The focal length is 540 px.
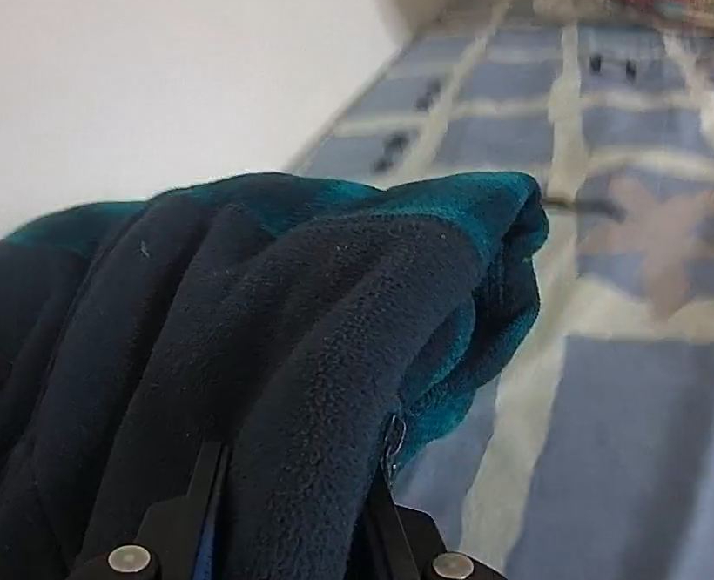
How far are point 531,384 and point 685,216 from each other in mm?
180

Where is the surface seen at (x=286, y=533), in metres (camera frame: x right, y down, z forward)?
(-0.011, 0.039, 0.081)

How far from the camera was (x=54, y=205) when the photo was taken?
0.354m

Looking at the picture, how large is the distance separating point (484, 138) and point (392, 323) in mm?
423

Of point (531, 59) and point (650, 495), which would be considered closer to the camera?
point (650, 495)

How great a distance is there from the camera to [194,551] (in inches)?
2.88

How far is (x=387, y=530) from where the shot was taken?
0.083 m

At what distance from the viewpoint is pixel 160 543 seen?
0.075m

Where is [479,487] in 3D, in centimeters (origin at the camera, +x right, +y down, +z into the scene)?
(5.6, 8.6, 22.5)

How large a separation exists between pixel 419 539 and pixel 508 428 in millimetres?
175

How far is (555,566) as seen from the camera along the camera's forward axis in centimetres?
18.5

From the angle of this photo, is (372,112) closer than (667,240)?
No

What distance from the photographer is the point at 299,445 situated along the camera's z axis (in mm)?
90

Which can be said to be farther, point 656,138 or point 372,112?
point 372,112

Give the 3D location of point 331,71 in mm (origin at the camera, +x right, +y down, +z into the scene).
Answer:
(-28, -298, 694)

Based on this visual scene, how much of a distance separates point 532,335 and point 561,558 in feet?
0.415

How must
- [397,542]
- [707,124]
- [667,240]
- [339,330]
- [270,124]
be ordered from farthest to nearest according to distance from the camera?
[270,124] > [707,124] > [667,240] > [339,330] > [397,542]

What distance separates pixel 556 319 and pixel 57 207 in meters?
0.351

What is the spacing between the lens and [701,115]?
41.6 centimetres

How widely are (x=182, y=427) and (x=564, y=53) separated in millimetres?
683

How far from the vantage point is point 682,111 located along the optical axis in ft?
1.408

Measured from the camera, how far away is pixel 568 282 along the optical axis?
305 millimetres

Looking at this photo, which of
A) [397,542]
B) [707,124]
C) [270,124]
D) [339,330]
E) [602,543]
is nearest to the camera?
[397,542]
